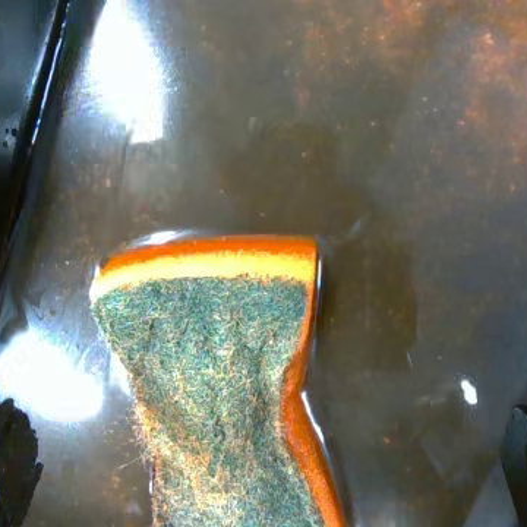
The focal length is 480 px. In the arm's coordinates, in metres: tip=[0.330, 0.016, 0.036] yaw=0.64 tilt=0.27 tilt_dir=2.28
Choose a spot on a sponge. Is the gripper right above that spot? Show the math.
Sponge: pixel (205, 302)
Where the gripper would land: (265, 393)
Offset right in the image ≈ -0.013 m
Offset up in the image ≈ 0.024 m
Image right, in the arm's axes = (cos(yaw), sin(yaw)) = (cos(0.64), sin(0.64)) = (0.802, 0.597)
Image up, in the arm's axes = (-sin(yaw), cos(yaw)) = (-0.597, 0.802)
Move = offset right * image right + offset up * image up = -0.013 * (0.802, 0.597) + 0.024 * (-0.597, 0.802) = (-0.025, 0.011) m
Target = tip + move = (0.330, 0.016) + (-0.025, 0.011) = (0.305, 0.027) m
Distance to move = sqrt((-0.025)^2 + 0.011^2) = 0.027 m
Lined up (within 0.02 m)? 0.027 >= 0.02, so no
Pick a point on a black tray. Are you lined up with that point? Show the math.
Black tray: pixel (486, 139)
Where the gripper would land: (265, 393)
Offset right in the image ≈ 0.055 m
Offset up in the image ≈ 0.061 m
Image right, in the arm's axes = (cos(yaw), sin(yaw)) = (cos(0.64), sin(0.64)) = (0.802, 0.597)
Image up, in the arm's axes = (-sin(yaw), cos(yaw)) = (-0.597, 0.802)
Move = offset right * image right + offset up * image up = 0.055 * (0.802, 0.597) + 0.061 * (-0.597, 0.802) = (0.008, 0.082) m
Target = tip + move = (0.330, 0.016) + (0.008, 0.082) = (0.338, 0.098) m
Distance to move = sqrt(0.008^2 + 0.082^2) = 0.082 m
Lined up (within 0.02 m)? 0.082 >= 0.02, so no
